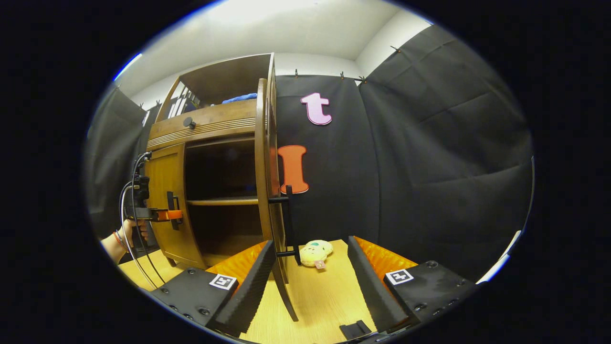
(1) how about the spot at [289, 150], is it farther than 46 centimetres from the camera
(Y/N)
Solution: Y
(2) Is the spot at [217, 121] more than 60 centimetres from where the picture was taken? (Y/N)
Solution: N
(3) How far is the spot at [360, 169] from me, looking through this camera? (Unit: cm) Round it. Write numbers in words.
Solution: ninety-eight centimetres
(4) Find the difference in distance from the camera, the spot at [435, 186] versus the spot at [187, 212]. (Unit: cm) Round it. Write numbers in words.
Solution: twenty-one centimetres
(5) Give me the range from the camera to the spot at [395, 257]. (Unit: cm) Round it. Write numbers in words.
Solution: nine centimetres
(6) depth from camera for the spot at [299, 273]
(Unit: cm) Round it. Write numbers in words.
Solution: fifty-six centimetres
